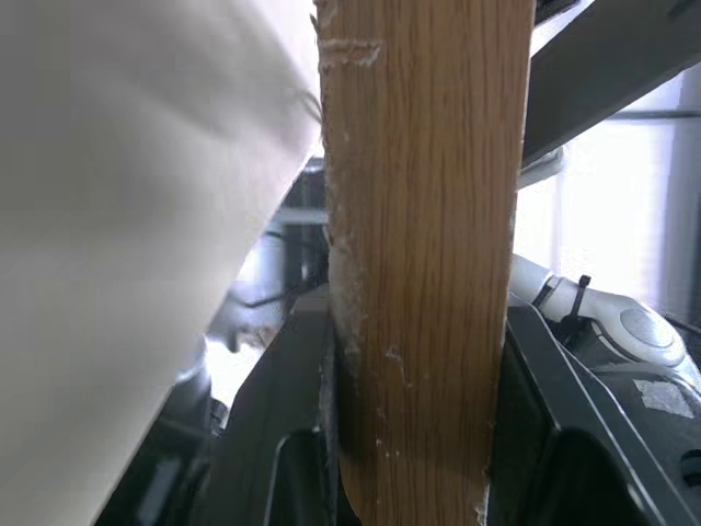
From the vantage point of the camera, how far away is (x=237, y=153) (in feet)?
0.717

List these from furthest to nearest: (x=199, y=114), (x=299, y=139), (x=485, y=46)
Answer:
(x=299, y=139)
(x=199, y=114)
(x=485, y=46)

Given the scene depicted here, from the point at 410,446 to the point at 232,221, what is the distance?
169 mm

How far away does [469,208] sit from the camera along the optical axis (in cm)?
6.1

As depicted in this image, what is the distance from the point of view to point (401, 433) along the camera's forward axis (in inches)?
2.74

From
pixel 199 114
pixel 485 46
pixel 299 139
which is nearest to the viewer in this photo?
pixel 485 46

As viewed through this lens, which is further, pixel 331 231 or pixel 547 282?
pixel 547 282

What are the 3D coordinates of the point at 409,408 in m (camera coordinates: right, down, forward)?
(0.009, 0.023, 0.068)

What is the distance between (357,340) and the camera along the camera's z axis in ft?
0.215

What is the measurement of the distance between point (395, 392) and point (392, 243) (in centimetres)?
2.4

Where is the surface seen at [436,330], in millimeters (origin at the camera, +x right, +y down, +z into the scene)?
(13, 10, 65)

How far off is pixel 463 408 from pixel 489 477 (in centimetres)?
1.5

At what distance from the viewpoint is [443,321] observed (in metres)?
0.064

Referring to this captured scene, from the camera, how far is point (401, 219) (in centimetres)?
6.1

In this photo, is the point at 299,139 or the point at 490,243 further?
the point at 299,139

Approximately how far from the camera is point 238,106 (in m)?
0.216

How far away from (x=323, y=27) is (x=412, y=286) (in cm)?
3.8

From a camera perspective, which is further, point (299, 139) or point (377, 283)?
point (299, 139)

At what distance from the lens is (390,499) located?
74 mm

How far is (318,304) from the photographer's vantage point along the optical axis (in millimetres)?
77

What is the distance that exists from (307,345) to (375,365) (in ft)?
0.035

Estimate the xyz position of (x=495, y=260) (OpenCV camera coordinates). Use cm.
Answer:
(2.1, -0.1, 6.2)
